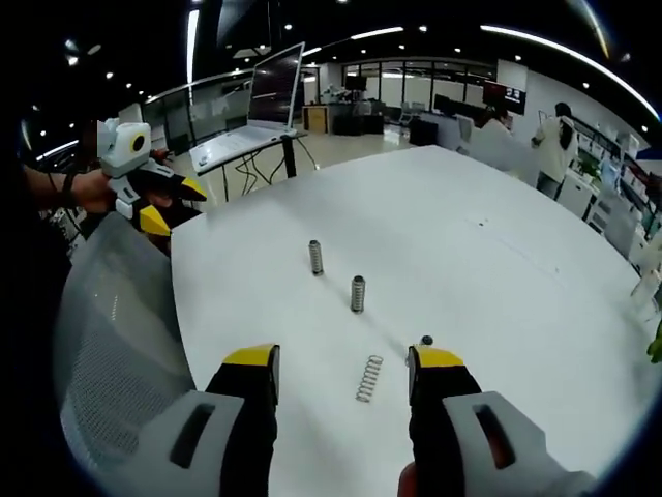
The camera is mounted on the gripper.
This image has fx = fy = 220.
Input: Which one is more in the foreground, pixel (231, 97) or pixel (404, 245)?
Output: pixel (404, 245)
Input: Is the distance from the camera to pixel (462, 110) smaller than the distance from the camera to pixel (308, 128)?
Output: yes
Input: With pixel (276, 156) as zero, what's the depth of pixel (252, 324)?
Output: -303cm
